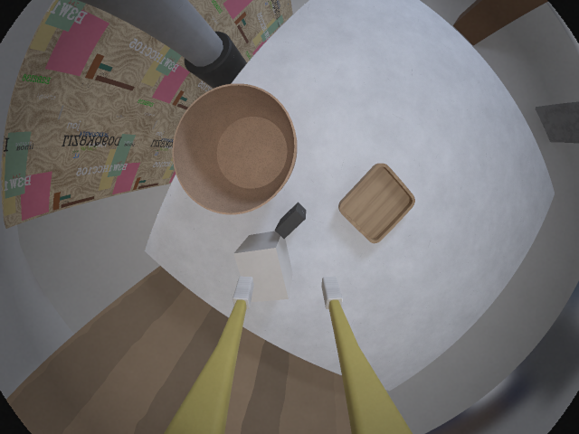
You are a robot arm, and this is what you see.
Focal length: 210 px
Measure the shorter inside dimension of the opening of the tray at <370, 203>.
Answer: around 79 mm
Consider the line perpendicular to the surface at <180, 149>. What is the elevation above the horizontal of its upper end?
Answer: around 1°
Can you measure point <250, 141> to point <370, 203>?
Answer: around 207 mm
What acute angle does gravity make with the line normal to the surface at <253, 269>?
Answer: around 0°
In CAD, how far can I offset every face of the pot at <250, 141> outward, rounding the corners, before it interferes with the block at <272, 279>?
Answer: around 54 mm
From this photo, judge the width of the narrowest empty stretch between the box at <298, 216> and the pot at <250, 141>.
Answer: around 31 mm
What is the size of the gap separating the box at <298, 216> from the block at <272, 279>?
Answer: around 9 mm
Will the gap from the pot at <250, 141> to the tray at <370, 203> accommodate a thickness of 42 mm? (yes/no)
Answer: yes
